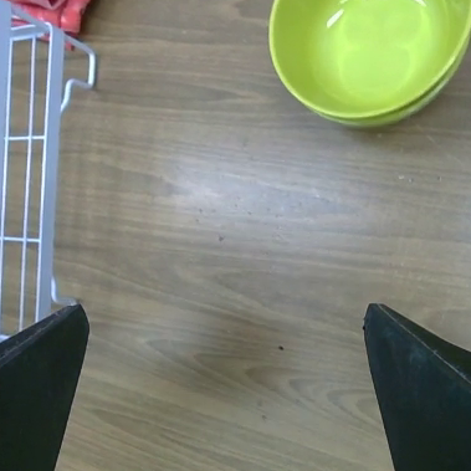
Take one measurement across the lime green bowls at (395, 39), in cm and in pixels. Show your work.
Actual size ≈ 11.1 cm
Edges: (269, 39), (469, 39)
Size in pixels = 469 − 269 = 200 px
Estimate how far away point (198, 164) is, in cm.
39.3
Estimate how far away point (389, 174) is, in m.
0.337
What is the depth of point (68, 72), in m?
0.443
